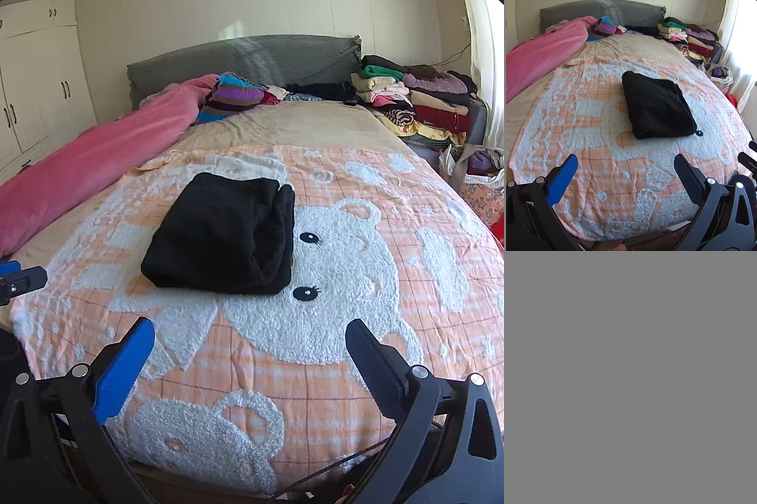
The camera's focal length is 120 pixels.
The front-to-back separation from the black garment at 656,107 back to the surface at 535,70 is 8.4 cm.
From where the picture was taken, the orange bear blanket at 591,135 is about 28.3 cm away.
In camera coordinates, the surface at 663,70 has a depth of 60.8 cm.
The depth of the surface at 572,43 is 56.6 cm.
